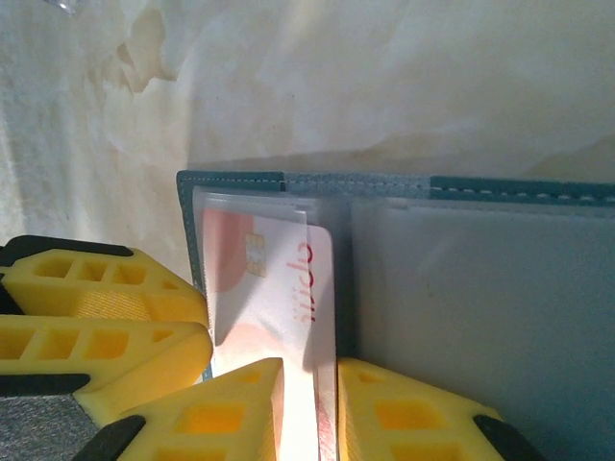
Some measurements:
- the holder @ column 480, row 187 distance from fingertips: 59 millimeters
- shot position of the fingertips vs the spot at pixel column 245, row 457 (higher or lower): higher
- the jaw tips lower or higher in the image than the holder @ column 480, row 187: lower
